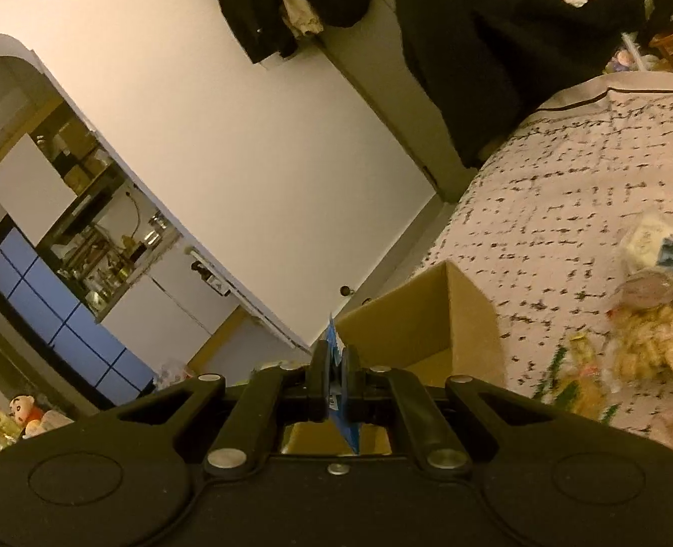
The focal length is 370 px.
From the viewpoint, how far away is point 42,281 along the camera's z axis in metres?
2.287

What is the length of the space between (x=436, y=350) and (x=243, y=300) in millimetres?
1361

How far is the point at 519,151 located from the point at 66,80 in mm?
1475

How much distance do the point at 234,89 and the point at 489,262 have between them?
1239 mm

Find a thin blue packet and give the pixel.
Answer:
[336, 357]

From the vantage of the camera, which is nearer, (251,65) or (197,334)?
(251,65)

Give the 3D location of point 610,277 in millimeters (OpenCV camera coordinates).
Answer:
(250, 6, 276)

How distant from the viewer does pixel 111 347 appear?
2.571 m

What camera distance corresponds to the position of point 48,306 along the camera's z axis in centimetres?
231.7

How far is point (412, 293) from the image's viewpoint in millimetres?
349

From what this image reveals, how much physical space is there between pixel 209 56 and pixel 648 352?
1.539 m

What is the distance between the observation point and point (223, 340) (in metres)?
2.475

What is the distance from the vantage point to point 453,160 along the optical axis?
1466mm

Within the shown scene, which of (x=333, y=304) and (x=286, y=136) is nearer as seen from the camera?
(x=286, y=136)

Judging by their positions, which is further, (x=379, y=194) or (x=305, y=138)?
(x=379, y=194)

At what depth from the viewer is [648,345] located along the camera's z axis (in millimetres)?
179

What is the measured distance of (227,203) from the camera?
1.307 m

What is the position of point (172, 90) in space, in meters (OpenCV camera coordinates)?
(-0.613, -0.676, 1.177)
